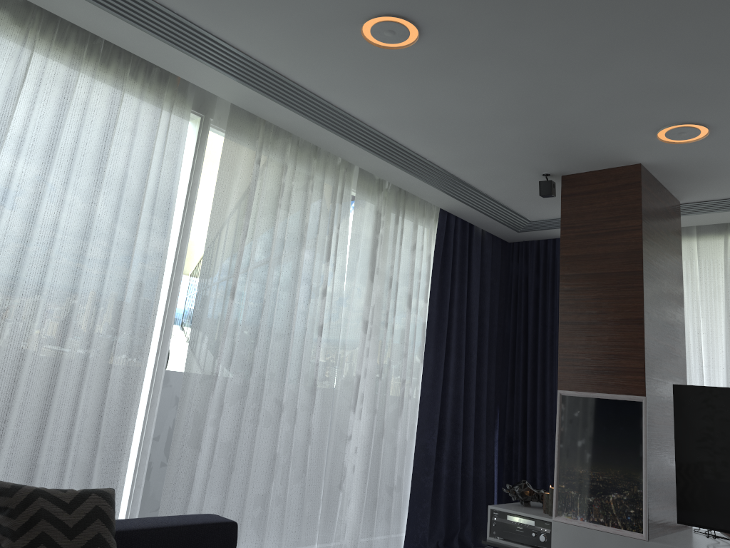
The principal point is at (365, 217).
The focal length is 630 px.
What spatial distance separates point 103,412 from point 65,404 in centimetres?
17

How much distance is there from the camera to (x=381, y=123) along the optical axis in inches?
141

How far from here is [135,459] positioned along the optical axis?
3.09m

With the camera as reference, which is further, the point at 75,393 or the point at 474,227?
the point at 474,227

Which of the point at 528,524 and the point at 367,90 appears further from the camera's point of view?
the point at 528,524

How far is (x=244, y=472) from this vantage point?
3.40 meters

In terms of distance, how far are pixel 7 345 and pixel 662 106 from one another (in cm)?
318

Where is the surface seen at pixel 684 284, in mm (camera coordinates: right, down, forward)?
(2460, 512, 4844)

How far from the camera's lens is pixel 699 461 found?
327cm

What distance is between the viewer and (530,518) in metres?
3.62

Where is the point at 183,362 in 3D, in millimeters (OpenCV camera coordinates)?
(-992, 793, 3443)

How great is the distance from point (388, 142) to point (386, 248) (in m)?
0.98

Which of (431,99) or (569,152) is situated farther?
(569,152)

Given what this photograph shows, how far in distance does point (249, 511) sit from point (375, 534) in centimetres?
112

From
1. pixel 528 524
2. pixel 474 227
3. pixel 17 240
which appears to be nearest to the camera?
pixel 17 240

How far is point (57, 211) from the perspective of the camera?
2.84m

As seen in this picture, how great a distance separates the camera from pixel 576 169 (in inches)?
156

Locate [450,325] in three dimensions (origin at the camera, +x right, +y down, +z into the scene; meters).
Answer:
(0.68, 0.86, 5.00)

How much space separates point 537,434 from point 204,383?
3031 millimetres

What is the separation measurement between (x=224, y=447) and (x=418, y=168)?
208 centimetres

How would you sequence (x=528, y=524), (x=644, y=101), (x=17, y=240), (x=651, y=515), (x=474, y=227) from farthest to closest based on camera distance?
(x=474, y=227)
(x=528, y=524)
(x=651, y=515)
(x=644, y=101)
(x=17, y=240)

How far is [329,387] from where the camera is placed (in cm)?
395

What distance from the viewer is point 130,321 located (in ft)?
10.0
